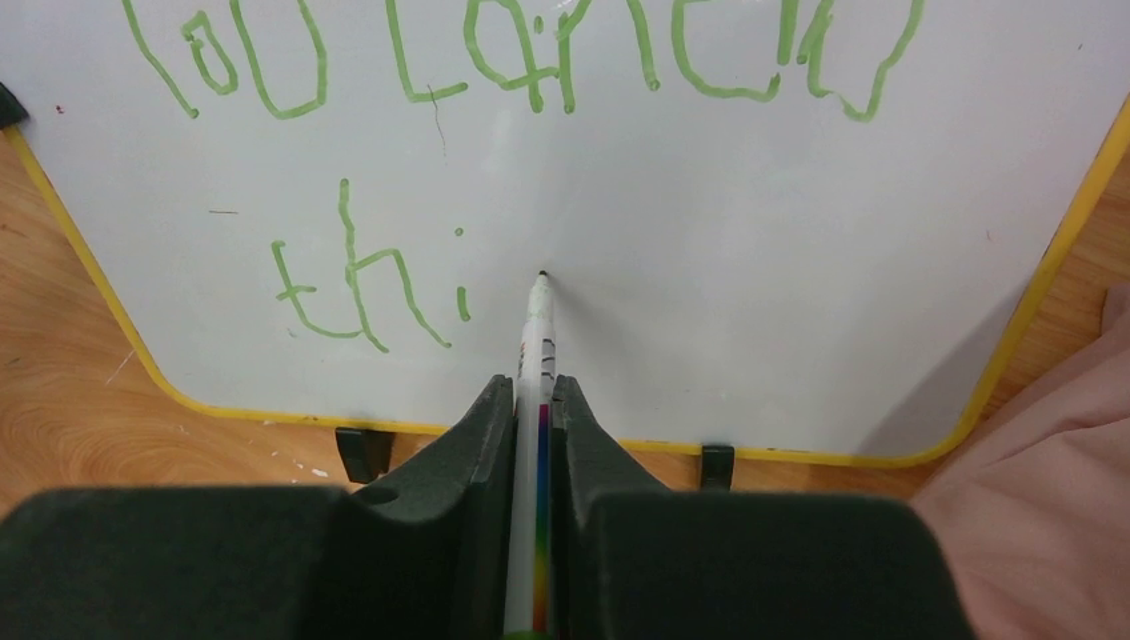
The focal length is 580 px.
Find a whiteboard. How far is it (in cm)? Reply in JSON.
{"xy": [782, 172], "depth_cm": 17.0}
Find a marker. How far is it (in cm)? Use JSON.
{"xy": [528, 567], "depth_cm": 9.6}
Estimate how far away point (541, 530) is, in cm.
10.2
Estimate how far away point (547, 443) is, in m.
0.119
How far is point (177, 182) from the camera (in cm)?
20.0
